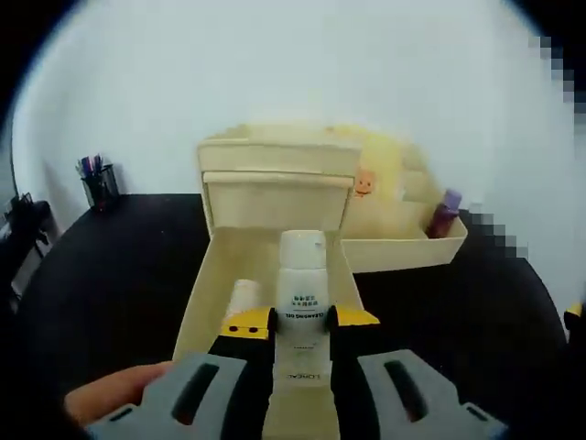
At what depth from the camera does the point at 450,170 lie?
0.371 meters

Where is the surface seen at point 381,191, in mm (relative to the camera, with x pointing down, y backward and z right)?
(-45, -279, 131)

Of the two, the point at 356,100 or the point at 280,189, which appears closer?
the point at 280,189

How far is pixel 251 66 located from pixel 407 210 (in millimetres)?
350

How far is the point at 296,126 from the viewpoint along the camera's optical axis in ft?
1.044

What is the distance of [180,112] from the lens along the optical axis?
0.280 meters

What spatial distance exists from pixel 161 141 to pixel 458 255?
62.3 cm

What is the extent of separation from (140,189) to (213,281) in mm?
396

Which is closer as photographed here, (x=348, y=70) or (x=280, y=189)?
(x=280, y=189)

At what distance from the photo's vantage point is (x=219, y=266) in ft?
0.545

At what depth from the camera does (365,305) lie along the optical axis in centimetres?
18.6

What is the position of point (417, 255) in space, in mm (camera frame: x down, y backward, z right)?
(47, -219, 160)

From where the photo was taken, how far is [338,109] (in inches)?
11.92

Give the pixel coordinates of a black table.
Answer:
(120, 275)

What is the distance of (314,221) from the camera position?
182 mm

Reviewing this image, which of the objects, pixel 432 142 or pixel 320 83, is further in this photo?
pixel 432 142

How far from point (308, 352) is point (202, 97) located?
0.390m

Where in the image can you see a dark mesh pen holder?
(99,185)

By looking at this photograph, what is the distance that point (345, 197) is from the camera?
0.169 meters

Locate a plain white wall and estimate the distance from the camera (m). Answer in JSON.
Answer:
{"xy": [303, 64], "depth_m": 0.254}
